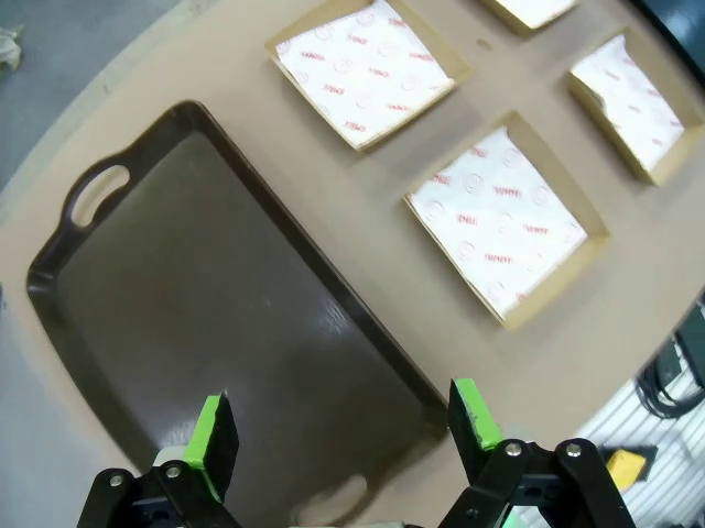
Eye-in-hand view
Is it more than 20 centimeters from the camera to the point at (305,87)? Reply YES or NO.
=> YES
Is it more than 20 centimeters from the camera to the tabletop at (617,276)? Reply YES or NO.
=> YES
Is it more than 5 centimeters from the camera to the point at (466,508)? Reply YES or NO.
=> YES
